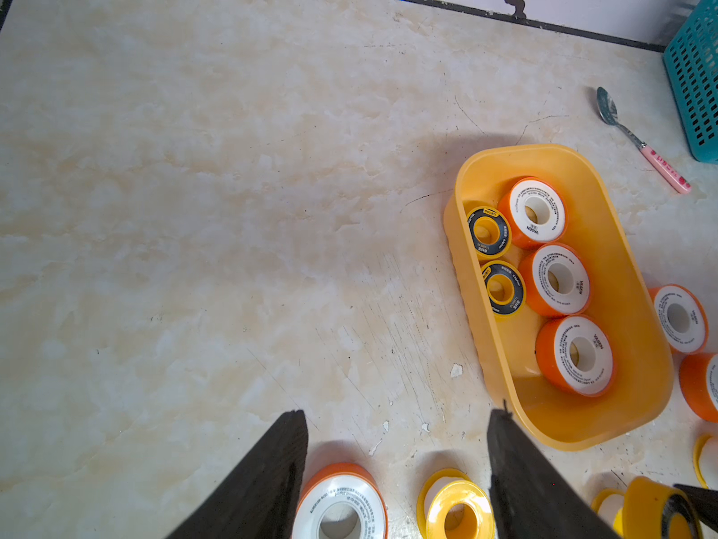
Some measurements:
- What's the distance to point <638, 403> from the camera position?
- Approx. 24.1 cm
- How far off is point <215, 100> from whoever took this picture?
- Approx. 32.4 cm
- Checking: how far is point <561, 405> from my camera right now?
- Approx. 27.1 cm
